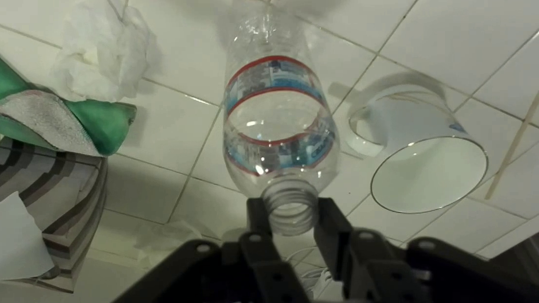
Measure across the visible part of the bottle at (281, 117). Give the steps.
Actual span ≈ 6.0 cm
Opposite edges: (223, 118), (331, 117)
Span in pixels = √((331 − 223)² + (118 − 117)²) = 108 px
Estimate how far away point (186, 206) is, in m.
0.502
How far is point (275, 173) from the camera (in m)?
0.178
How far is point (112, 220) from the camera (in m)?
0.530
